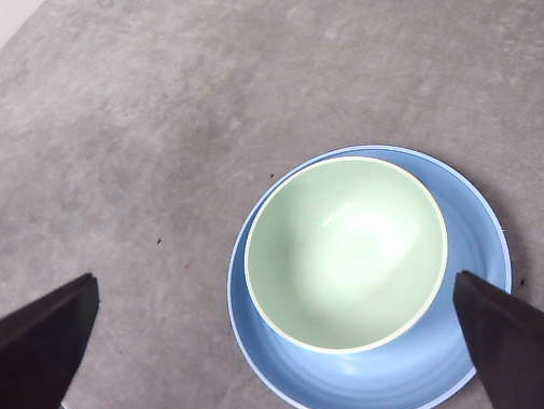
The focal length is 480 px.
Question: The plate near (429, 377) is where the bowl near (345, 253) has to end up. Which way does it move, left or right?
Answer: right

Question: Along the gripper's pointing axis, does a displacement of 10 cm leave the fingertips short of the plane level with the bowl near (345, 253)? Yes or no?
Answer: Yes.

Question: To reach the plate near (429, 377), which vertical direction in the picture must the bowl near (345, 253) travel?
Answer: down

